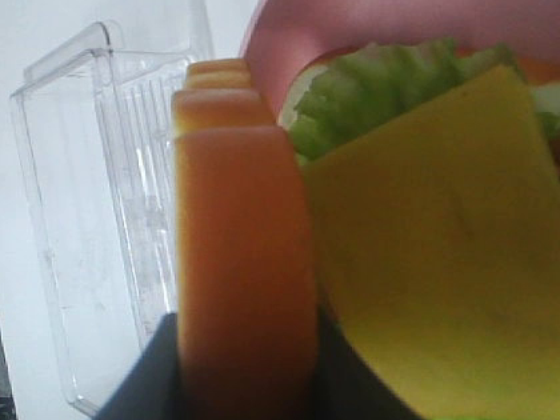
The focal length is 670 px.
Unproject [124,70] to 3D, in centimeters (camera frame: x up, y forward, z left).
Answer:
(6.4, 30.1, 7.1)

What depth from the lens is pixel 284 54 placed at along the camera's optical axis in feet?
0.749

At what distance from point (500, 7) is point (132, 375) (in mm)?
141

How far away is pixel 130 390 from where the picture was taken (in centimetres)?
8.9

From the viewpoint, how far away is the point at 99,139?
40.7cm

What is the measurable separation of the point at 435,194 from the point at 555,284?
3.4 centimetres

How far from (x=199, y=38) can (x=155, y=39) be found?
41mm

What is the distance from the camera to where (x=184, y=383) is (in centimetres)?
9.2

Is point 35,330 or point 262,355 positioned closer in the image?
point 262,355

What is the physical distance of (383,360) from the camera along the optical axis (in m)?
0.195

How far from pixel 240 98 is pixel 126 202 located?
0.288 meters

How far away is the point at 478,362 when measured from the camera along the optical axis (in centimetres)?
17.0

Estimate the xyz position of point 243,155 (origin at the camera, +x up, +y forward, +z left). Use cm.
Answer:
(0.8, 9.1, 0.5)

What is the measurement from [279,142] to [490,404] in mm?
108

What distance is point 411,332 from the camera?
185 mm

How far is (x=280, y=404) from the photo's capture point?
0.287ft

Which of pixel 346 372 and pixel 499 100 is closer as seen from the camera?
pixel 346 372

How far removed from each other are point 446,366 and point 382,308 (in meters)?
0.023

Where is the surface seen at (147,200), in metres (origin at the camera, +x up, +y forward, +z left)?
(0.005, 0.371, 0.075)

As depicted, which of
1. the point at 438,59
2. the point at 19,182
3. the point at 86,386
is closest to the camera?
the point at 438,59

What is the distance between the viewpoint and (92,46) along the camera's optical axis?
0.936ft

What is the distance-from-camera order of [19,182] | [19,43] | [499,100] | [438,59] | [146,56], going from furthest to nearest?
1. [19,182]
2. [19,43]
3. [146,56]
4. [438,59]
5. [499,100]

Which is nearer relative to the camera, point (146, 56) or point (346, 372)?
point (346, 372)
